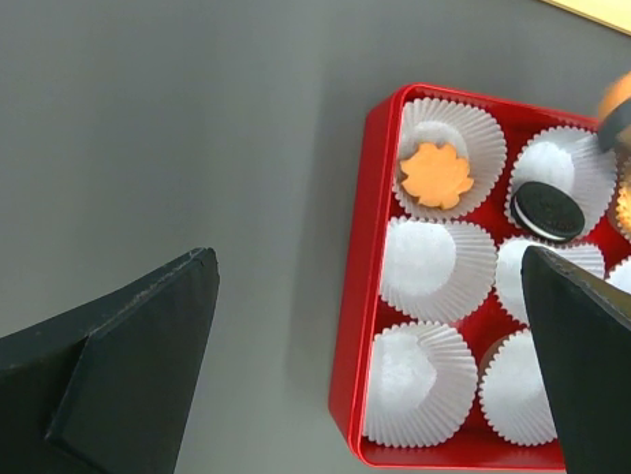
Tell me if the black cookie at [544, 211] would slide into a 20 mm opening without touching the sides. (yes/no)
No.
